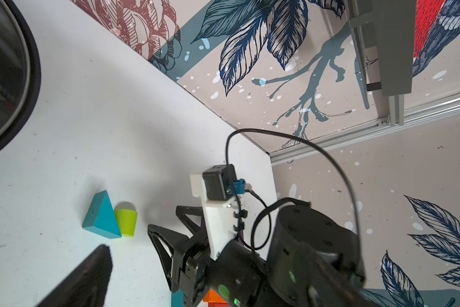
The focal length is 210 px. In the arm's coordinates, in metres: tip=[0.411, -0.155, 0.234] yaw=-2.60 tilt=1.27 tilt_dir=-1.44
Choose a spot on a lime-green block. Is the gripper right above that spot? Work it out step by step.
Lime-green block: pixel (126, 216)
Spot straight below the gripper: (28, 271)
Gap right in the image ~ 0.086 m
Gap up in the image ~ 0.063 m
Image right, in the arm's axes = (cos(yaw), sin(yaw)) = (cos(-2.60), sin(-2.60)) = (-0.857, -0.516)
Image up, in the arm's axes = (-sin(yaw), cos(yaw)) = (0.516, -0.857)
Move = gap right * image right + gap up * image up = 0.086 * (-0.857, -0.516) + 0.063 * (0.516, -0.857) = (-0.041, -0.098) m
Target = tip + move = (0.411, -0.155) + (-0.041, -0.098) = (0.370, -0.253) m
Distance to move = sqrt((-0.041)**2 + (-0.098)**2) = 0.106 m
Lined up (within 0.02 m)? 0.106 >= 0.02, so no
